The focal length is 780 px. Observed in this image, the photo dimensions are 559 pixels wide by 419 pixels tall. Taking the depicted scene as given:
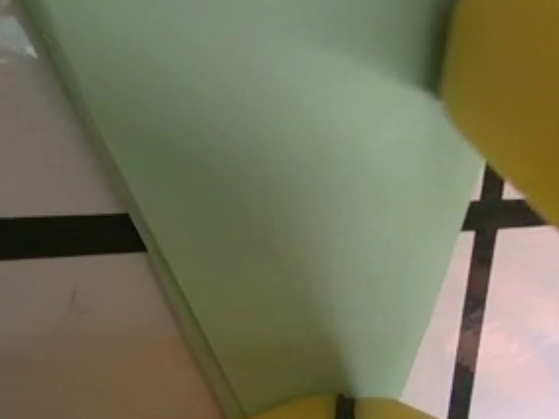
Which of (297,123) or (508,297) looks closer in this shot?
(297,123)

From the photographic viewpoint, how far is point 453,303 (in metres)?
0.10

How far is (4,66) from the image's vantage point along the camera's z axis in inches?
2.68

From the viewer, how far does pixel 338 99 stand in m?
0.09

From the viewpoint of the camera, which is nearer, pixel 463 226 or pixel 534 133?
pixel 534 133

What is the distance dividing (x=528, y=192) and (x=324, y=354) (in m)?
0.03

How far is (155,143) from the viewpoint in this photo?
3.00 inches

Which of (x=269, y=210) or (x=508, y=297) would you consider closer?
(x=269, y=210)

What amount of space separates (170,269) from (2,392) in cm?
1.9

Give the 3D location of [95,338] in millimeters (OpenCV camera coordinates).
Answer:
(-18, 13, 79)

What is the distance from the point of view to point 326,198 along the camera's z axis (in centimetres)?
8.8

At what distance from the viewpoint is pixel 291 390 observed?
0.303ft

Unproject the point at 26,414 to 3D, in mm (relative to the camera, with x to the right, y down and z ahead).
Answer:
(-24, 19, 78)

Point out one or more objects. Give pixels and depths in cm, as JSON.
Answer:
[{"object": "green paper", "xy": [297, 10], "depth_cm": 8.0}]

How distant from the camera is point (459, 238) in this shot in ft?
0.33

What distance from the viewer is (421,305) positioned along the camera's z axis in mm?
99

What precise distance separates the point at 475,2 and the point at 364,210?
0.087 ft

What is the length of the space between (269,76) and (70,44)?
2.0 cm
